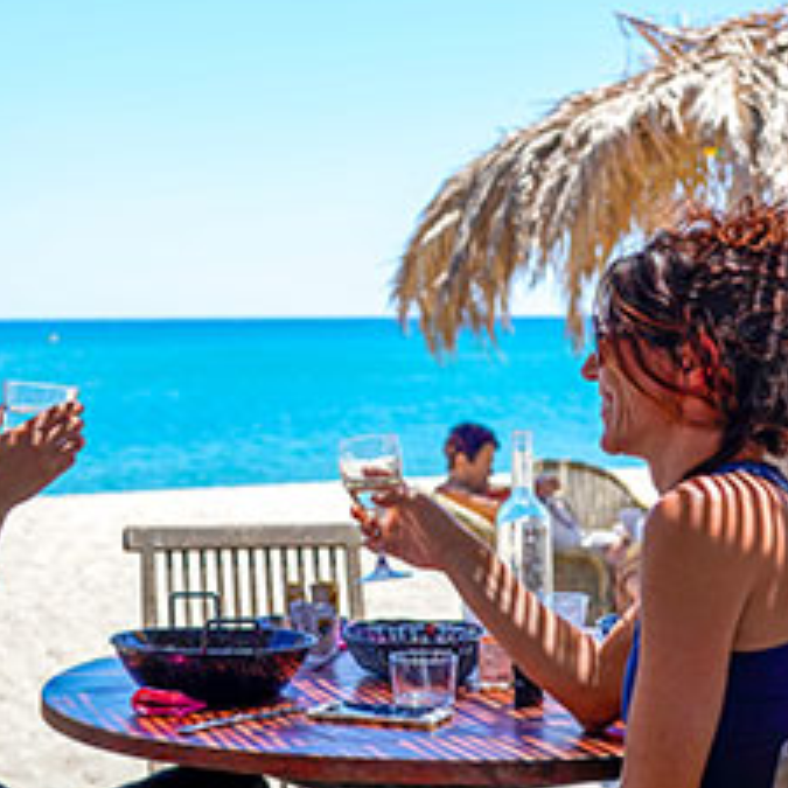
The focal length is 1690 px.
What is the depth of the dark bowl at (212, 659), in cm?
256.1
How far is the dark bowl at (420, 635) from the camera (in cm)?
283.6
